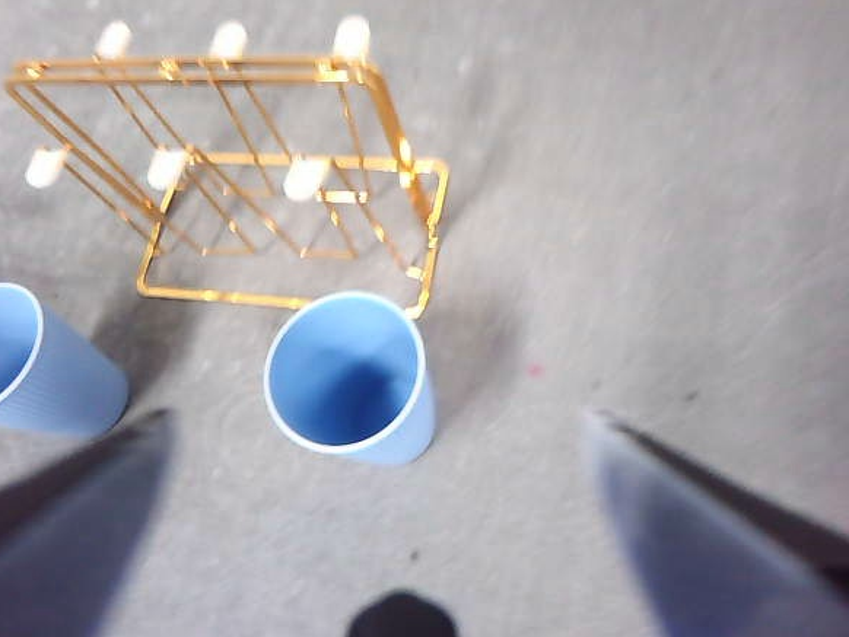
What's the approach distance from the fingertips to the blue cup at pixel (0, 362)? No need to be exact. About 27 cm
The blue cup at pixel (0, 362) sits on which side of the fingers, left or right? Left
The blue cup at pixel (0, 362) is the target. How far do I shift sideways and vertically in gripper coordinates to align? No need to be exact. Left 25 cm, down 12 cm
